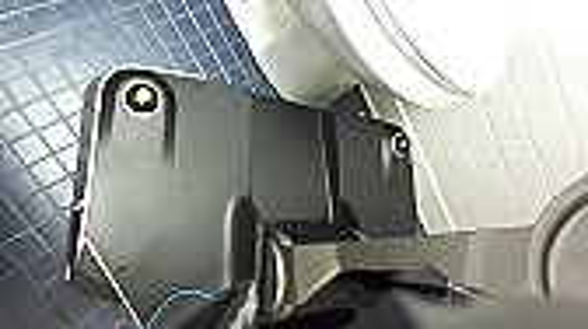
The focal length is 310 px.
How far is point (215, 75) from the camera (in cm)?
79.9
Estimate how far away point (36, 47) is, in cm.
61.7
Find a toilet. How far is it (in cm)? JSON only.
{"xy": [418, 47], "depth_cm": 48.9}
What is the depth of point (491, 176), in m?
0.895
